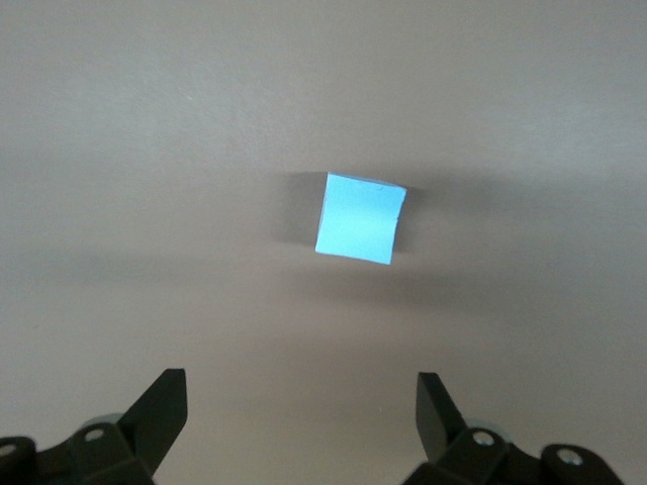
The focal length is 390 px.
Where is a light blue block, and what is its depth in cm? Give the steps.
Location: (360, 212)
Edges: (354, 257), (367, 180)
Apparent span = sqrt((367 - 354)^2 + (257 - 180)^2) = 78 px
Physical span: about 5.8 cm
Distance from the camera = focal length * physical span / apparent span = 390 * 5.8 / 78 = 29.0 cm
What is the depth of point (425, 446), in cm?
13.8
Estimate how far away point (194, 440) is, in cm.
39.5
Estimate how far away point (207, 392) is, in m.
0.38
